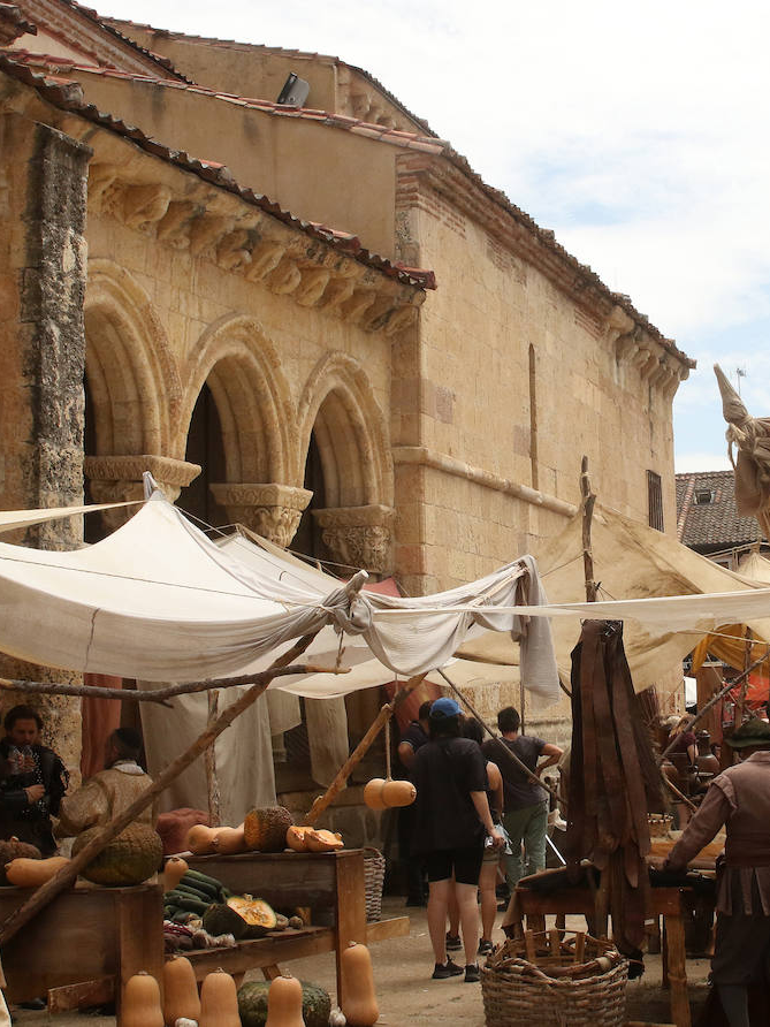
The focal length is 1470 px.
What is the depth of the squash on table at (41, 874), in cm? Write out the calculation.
Endpoints: (6, 864), (68, 861)
Real size ~ 24.4 cm
Apparent size = sqrt((68 - 6)**2 + (864 - 861)**2) = 62 px
Distance = focal length * real size / apparent size = 1470 * 24.4 / 62 = 578.5 cm
